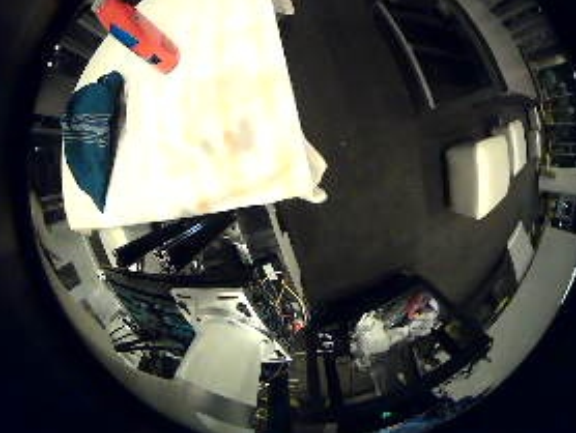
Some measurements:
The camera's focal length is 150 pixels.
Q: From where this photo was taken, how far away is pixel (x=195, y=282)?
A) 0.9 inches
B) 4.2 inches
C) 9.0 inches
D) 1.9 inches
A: C
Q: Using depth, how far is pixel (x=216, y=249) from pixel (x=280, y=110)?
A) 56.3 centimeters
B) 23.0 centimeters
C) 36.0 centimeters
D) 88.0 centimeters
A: A
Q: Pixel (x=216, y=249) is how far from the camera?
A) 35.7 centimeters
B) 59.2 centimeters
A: B
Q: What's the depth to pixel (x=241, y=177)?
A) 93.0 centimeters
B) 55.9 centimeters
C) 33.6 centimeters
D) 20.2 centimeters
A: D
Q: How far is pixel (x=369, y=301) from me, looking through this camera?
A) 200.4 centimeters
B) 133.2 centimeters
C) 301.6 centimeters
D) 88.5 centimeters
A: D
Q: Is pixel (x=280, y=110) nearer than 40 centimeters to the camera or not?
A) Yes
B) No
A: A
